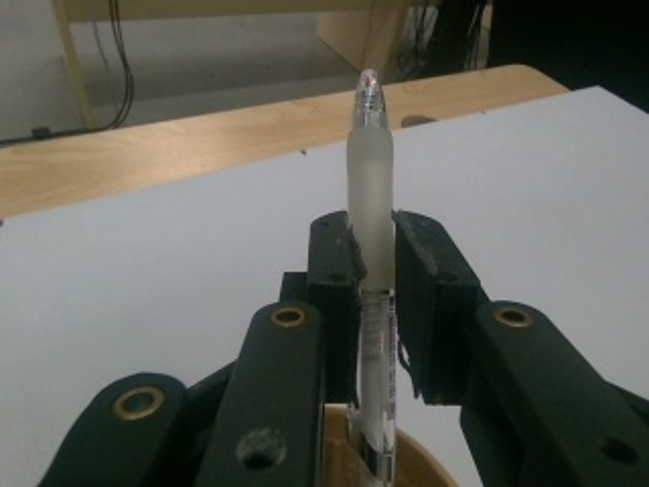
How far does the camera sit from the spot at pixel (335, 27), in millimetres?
The spot at pixel (335, 27) sits 1953 millimeters from the camera.
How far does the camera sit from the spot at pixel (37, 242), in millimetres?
The spot at pixel (37, 242) sits 246 millimeters from the camera.
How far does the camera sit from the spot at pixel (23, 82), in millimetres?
The spot at pixel (23, 82) sits 1516 millimeters from the camera.
